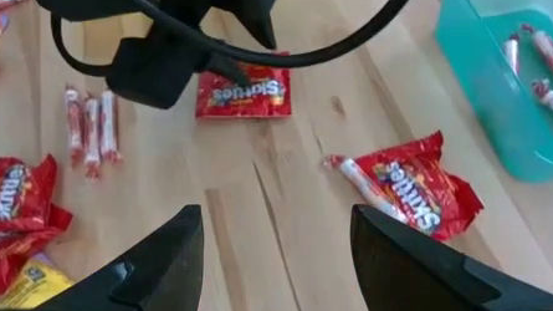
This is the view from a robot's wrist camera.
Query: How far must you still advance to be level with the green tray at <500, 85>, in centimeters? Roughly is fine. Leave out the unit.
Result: 19
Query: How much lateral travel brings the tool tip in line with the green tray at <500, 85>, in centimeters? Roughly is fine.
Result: 17 right
